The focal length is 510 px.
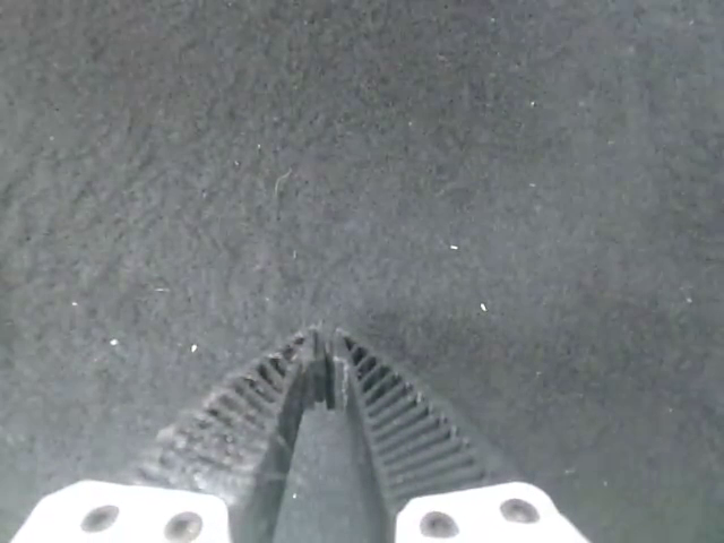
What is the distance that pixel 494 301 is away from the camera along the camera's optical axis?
0.472 ft

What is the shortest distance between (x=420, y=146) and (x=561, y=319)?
6.5cm

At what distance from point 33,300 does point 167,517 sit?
0.097 meters

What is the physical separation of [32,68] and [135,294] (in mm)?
78

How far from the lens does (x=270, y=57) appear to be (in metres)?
0.154

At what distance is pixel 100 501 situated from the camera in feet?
0.251

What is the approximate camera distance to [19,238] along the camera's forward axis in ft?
0.492

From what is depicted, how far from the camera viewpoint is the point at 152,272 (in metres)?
0.141

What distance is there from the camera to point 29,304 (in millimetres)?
144

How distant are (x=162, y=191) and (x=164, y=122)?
0.066ft

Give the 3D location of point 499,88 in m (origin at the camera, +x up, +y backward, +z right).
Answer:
(0.053, -0.154, 0.043)

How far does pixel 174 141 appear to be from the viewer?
5.70 inches

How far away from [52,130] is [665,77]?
0.180m

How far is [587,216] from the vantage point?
0.152 metres

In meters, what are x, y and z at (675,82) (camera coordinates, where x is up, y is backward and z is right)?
(0.054, -0.152, 0.095)

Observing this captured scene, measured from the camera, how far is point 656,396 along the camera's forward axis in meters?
0.149

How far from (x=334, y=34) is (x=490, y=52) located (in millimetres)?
47

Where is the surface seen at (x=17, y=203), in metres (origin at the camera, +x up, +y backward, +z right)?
(0.018, -0.151, -0.099)
